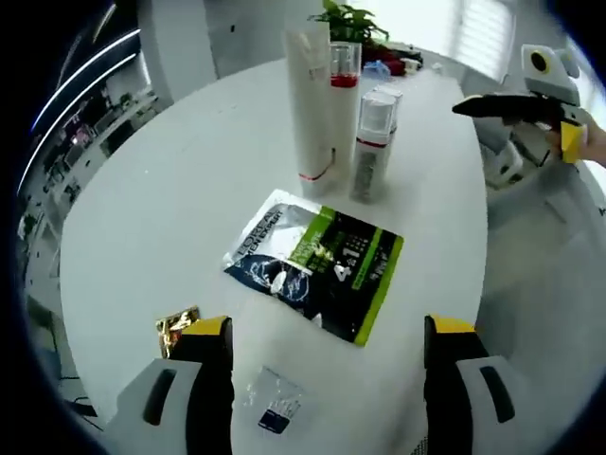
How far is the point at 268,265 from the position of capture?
0.185m

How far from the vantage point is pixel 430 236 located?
20.5 centimetres

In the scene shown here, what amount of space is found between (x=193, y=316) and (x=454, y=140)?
20.81 inches

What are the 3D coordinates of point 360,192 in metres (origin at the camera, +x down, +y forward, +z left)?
(-0.046, 0.218, -0.042)

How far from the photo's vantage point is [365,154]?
170 millimetres

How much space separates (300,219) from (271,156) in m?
0.133

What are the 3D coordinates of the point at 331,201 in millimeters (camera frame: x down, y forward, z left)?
(-38, 231, -11)

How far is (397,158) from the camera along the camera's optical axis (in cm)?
27.9

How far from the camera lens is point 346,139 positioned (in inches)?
8.28

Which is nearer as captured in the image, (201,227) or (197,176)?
(201,227)

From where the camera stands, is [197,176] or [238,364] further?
[197,176]

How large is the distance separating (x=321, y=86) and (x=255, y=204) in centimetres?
15.3

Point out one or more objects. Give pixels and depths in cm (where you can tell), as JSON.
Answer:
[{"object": "short frosted pump bottle", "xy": [373, 147], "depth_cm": 16.1}, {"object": "clear red-filled bottle", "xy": [346, 81]}, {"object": "crinkled gold wrapper", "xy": [178, 326], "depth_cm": 15.0}, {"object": "tall white tube", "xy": [310, 108], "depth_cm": 13.8}, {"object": "round white table", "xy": [171, 190], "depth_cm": 25.5}, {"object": "small clear packet", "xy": [275, 402]}]

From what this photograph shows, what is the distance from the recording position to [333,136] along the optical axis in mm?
194

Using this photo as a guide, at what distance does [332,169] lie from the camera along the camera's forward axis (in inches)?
8.74

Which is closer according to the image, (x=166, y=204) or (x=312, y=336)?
(x=312, y=336)

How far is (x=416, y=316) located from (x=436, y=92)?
0.833 metres

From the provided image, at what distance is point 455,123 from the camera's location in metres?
0.385
